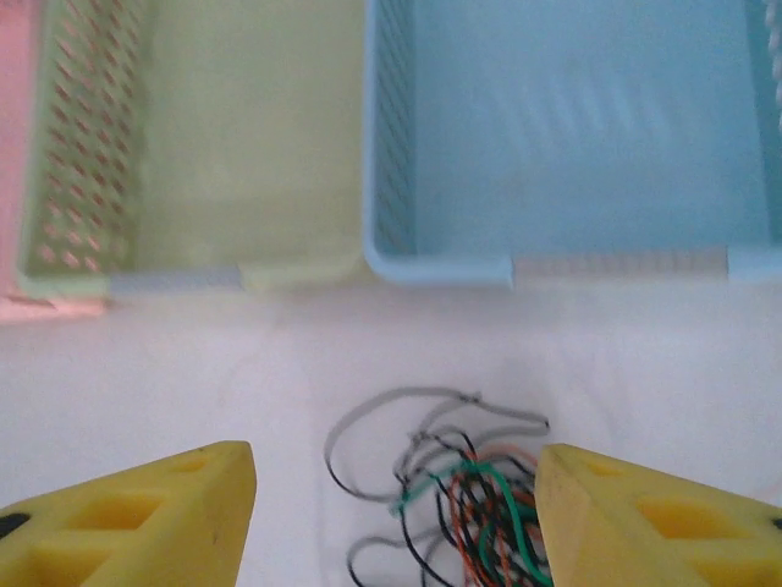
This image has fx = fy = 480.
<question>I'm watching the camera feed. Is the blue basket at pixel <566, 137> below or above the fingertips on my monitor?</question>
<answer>Above.</answer>
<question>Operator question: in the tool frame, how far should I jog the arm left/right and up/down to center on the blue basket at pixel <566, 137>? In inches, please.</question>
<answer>Right: 4.0 in and up: 1.1 in.</answer>
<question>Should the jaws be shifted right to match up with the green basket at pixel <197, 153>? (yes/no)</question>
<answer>No.</answer>
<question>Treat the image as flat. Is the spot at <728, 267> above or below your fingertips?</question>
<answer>Above.</answer>
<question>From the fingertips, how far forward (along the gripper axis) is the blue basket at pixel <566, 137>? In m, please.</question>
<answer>0.227 m.</answer>
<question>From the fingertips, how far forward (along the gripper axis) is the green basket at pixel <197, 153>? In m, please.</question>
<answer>0.287 m.</answer>
